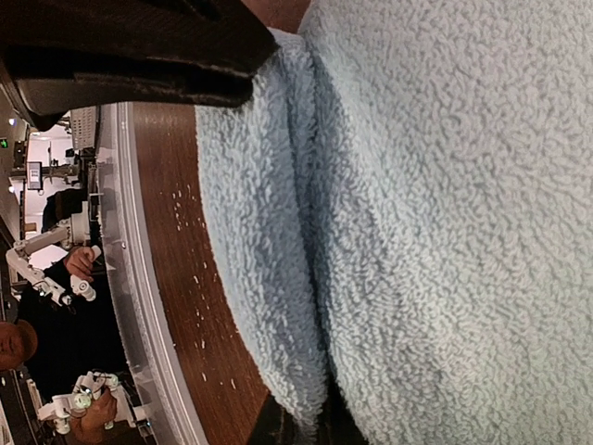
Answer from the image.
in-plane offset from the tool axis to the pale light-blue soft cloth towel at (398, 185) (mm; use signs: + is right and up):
+18, +68
